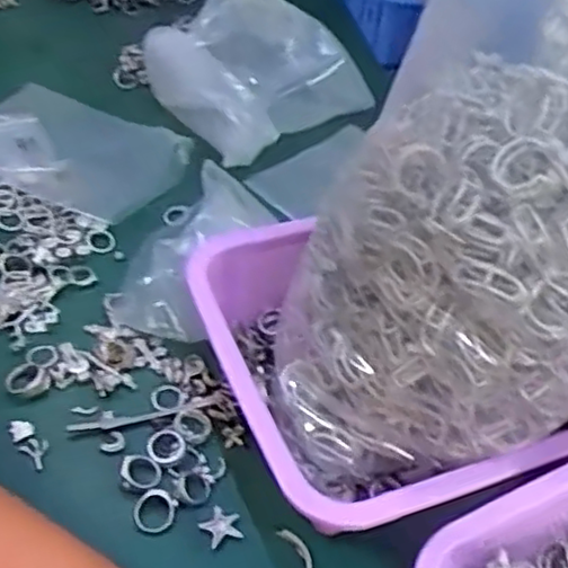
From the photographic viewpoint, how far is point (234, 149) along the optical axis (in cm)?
66.5

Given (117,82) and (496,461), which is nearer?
(496,461)

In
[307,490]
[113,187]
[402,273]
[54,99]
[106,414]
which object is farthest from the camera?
[54,99]

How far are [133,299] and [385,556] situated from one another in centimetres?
25.3

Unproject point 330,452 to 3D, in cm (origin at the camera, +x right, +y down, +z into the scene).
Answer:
(2.6, 9.5, 43.2)

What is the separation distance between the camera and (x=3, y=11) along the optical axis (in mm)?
808

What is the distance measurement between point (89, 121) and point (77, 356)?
10.79 inches

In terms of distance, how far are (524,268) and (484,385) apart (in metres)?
0.066

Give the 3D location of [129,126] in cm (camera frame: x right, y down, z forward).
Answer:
(-14.1, -14.3, 70.7)

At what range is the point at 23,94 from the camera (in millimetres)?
730

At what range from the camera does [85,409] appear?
0.501m

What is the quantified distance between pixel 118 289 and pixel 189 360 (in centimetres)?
8.3

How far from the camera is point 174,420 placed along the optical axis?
0.497 metres

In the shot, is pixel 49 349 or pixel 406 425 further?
pixel 49 349

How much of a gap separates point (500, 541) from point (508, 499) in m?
0.023

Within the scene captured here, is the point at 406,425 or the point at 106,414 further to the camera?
the point at 106,414

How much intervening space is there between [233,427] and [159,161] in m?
0.265

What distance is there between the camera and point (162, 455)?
0.478 metres

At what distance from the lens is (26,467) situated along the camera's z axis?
1.560ft

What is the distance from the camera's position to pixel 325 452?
17.07 inches

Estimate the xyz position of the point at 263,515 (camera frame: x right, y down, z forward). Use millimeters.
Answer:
(-13, 141, 466)

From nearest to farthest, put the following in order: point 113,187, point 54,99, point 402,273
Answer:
1. point 402,273
2. point 113,187
3. point 54,99

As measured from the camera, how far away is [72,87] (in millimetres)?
765
